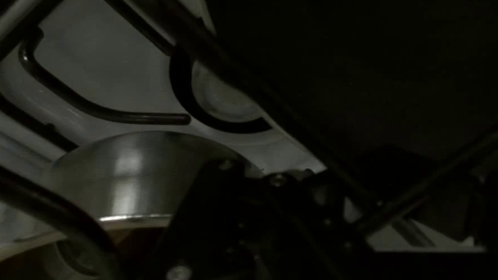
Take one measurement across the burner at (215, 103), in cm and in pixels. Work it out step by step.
Real size ≈ 7.6 cm
Edge pixels: (169, 69), (254, 132)
Size in the image = √((254 - 169)² + (132 - 69)²) = 106 px
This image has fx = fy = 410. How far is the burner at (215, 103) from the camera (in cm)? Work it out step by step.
Depth = focal length × real size / size in the image = 410 × 7.6 / 106 = 29.4 cm
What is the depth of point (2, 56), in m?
0.227
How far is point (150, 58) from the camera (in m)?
0.255
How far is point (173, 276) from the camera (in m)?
0.085
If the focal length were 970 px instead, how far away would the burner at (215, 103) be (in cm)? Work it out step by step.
Depth = focal length × real size / size in the image = 970 × 7.6 / 106 = 69.5 cm
